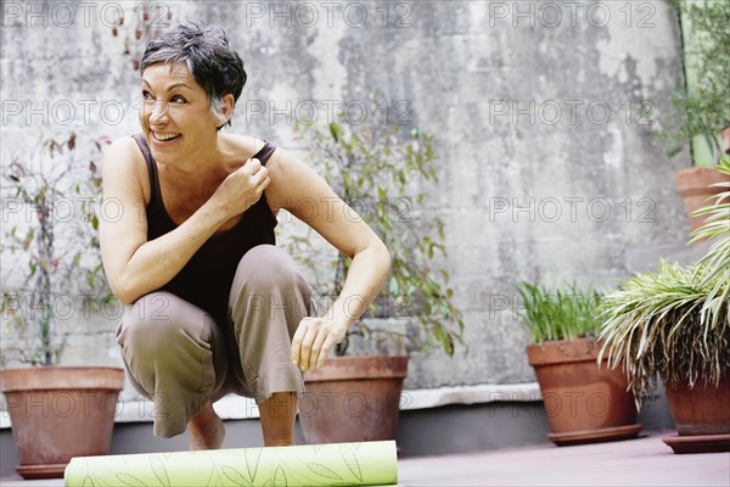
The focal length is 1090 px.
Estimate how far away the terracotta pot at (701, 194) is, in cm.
468.8
